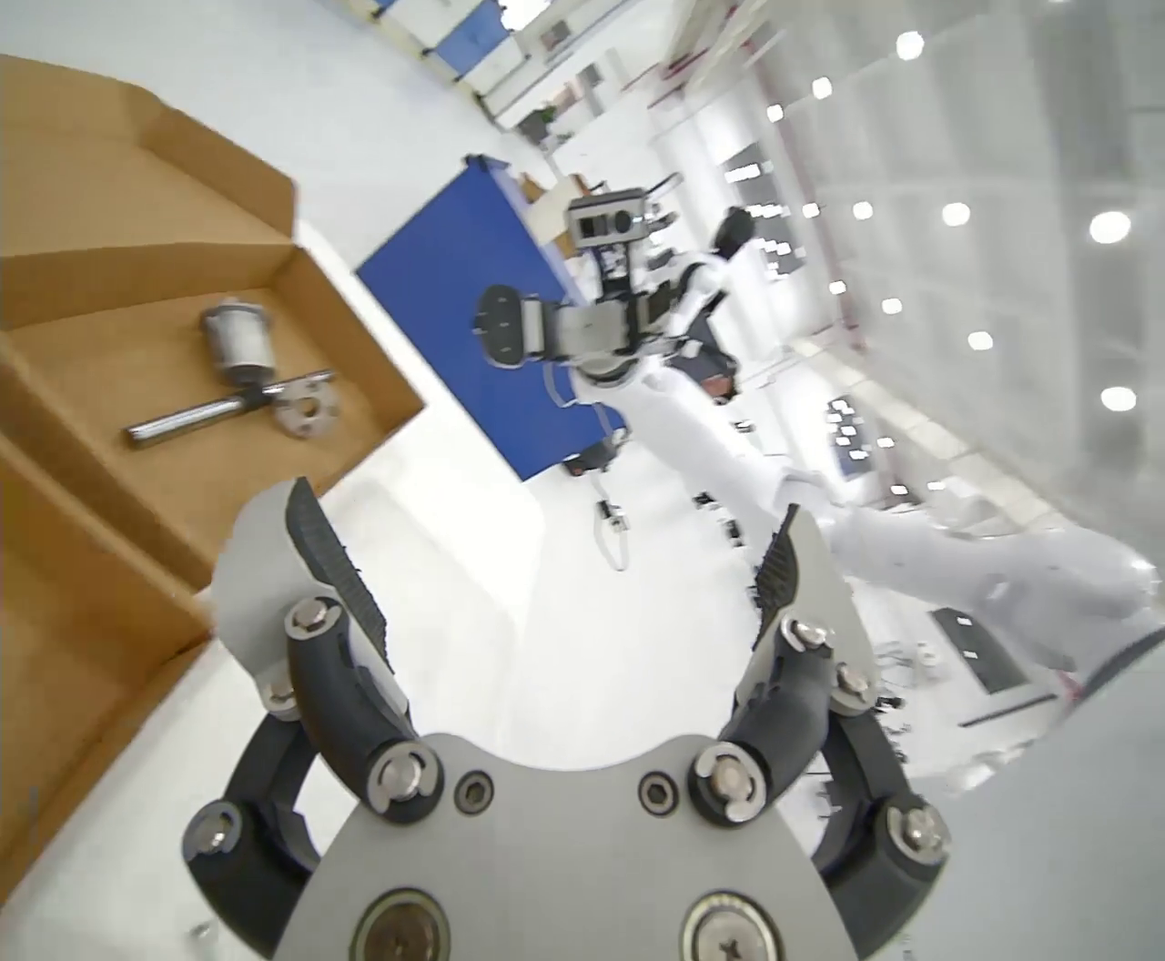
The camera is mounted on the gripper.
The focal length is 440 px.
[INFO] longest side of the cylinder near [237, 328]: 7 centimeters.
